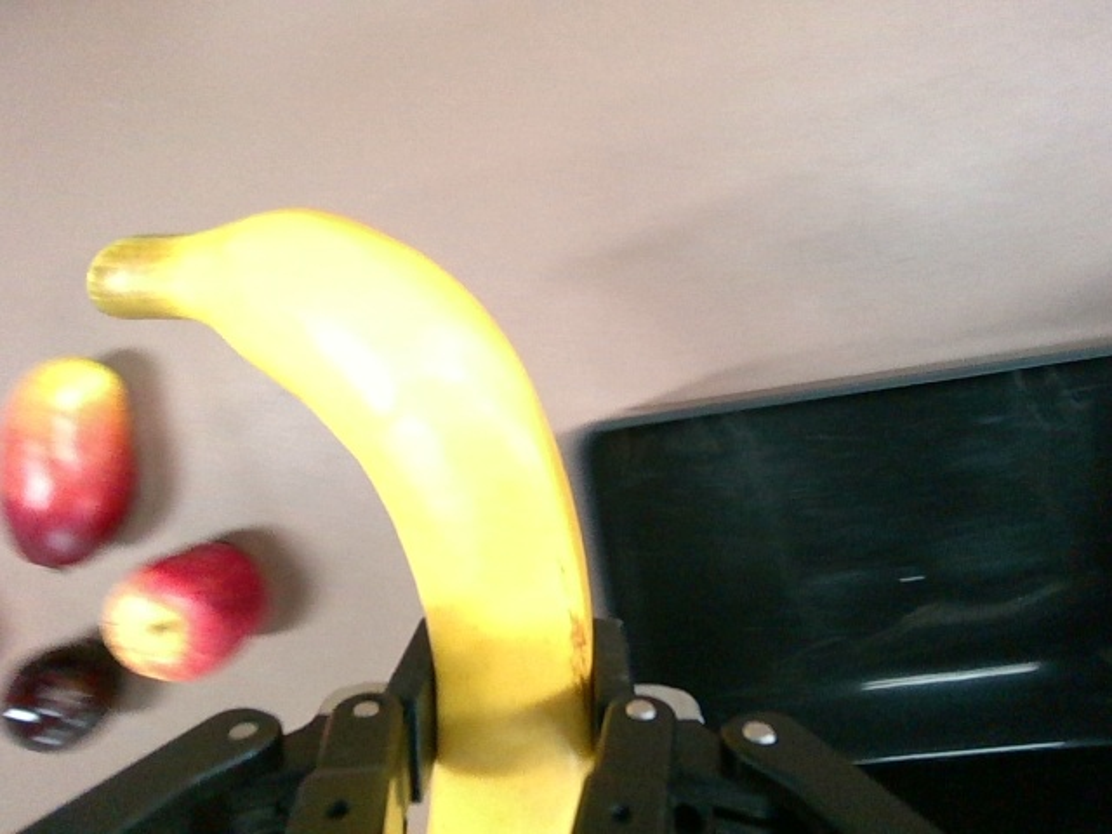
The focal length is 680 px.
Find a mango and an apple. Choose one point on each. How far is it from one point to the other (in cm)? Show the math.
Mango: pixel (66, 461), depth ≈ 35.6 cm
Apple: pixel (183, 608), depth ≈ 34.8 cm
Difference across the image ≈ 10.1 cm
Depth difference = 35.6 - 34.8 = 0.8 cm
Distance = √(difference across the image² + depth difference²) = √(10.1² + 0.8²) = 10.1 cm
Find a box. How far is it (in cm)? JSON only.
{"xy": [869, 574], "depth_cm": 36.4}
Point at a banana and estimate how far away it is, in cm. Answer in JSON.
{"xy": [435, 452], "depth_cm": 12.0}
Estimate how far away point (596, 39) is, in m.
0.34
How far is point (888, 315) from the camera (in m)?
0.34
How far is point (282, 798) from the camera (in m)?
0.10
